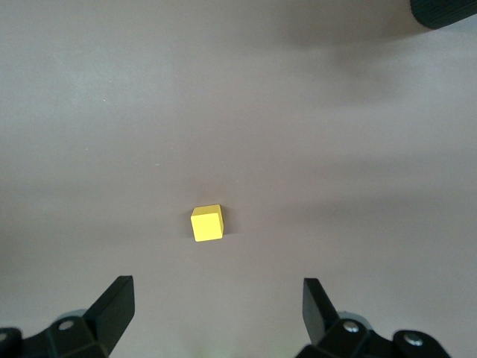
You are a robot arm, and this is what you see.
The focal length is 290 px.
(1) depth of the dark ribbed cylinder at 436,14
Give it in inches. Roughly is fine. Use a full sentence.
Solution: The range from the camera to the dark ribbed cylinder at 436,14 is 17 inches.
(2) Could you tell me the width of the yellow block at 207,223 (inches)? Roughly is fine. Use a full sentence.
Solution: The estimated width of the yellow block at 207,223 is 2 inches.
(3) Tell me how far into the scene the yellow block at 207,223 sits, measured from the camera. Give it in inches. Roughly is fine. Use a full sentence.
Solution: Measured from the camera, the yellow block at 207,223 is 20 inches away.
